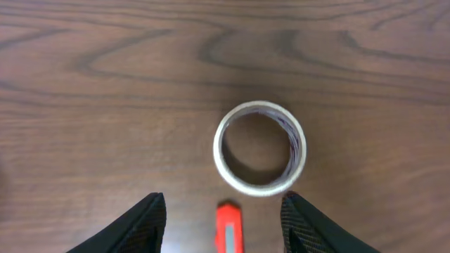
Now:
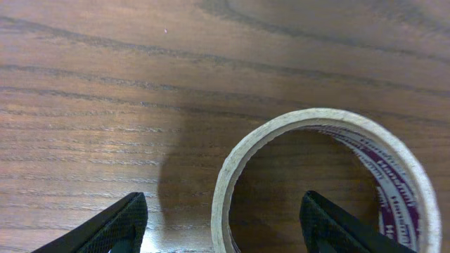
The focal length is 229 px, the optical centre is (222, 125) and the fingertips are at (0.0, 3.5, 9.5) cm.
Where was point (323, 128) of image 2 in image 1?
[258, 111]
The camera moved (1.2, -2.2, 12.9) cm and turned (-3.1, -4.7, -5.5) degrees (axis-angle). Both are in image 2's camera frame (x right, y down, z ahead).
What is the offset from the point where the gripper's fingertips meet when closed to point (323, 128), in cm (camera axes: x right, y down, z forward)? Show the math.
In image 1: (258, 111)
Lens distortion: small
Corrected for the turn = (258, 111) rotated by (3.1, 4.7, 5.5) degrees = (280, 103)
Disparity in x = 280 - 323 = -43 px
Pixels from centre = 280 - 222 = 58 px
Depth = (focal length * move right - pixels from centre * move ahead) / disparity = (229 * 1.2 - 58 * 12.9) / (-43) = (274.8 - 748.2) / (-43) = -473.4 / (-43) = 11.0 cm
Right of the camera = (x - centre x) * depth / focal length = (323 - 222) * 11.0 / 229 = 4.9 cm
Down from the camera = (y - centre y) * depth / focal length = (128 - 125) * 11.0 / 229 = 0.1 cm
From the fingertips = (right, down, depth) - fingertips = (4.9, 0.1, 11.0) - (0.0, 3.5, 9.5) = (4.9, -3.4, 1.5) cm
Between the fingers? no
